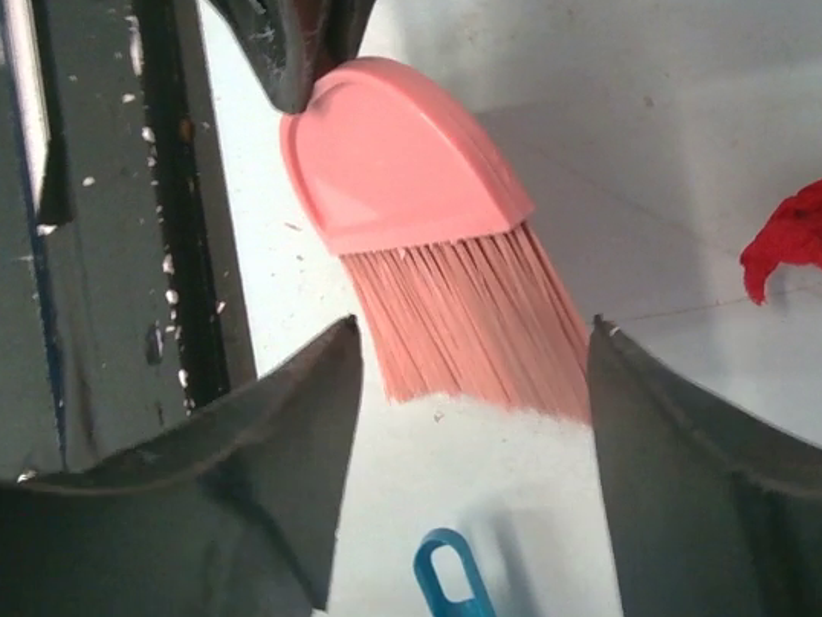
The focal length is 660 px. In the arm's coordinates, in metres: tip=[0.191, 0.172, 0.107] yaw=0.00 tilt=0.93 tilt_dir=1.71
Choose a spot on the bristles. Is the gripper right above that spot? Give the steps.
Bristles: pixel (471, 321)
Where the gripper would land: (493, 325)
Error right in the picture ≈ -0.007 m
Error up in the picture ≈ 0.001 m
Picture right, in the arm's axes = (cos(yaw), sin(yaw)) = (cos(0.00), sin(0.00)) = (1.000, 0.000)
Picture up, in the arm's axes = (-sin(yaw), cos(yaw)) = (0.000, 1.000)
Move = error right · picture right + error up · picture up = -0.007 · (1.000, 0.000) + 0.001 · (0.000, 1.000) = (-0.007, 0.001) m
Goal = tip + move = (0.191, 0.172) + (-0.007, 0.001) = (0.184, 0.173) m
Length of the move = √((-0.007)² + 0.001²) = 0.007 m
Lined up (within 0.02 m)? 0.007 < 0.02, so yes
